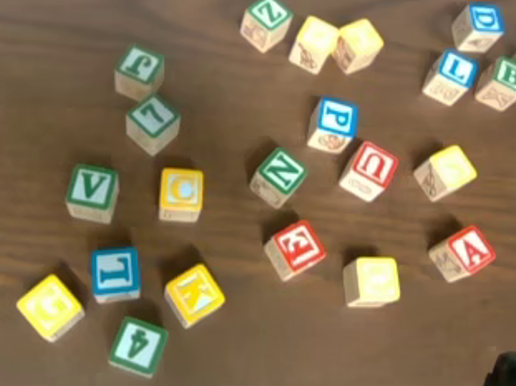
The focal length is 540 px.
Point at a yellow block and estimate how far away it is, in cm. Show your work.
Location: (48, 307)
Edge pixels: (33, 287), (65, 325)
Size in the image = √((65 − 33)² + (325 − 287)²) = 50 px
Real size ≈ 3.2 cm
Depth = focal length × real size ÷ size in the image = 540 × 3.2 ÷ 50 = 34.6 cm
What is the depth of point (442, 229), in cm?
43.6
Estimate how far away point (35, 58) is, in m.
0.440
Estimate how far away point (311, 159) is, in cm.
44.2
